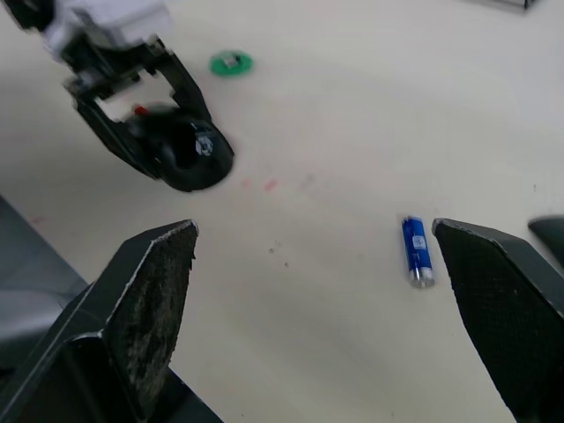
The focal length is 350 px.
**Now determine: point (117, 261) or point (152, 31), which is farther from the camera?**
point (152, 31)

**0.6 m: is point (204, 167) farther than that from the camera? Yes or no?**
No

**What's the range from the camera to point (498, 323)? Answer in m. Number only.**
0.071

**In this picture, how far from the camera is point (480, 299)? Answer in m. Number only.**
0.077

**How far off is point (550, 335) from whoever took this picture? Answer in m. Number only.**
0.058

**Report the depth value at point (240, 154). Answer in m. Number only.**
0.273

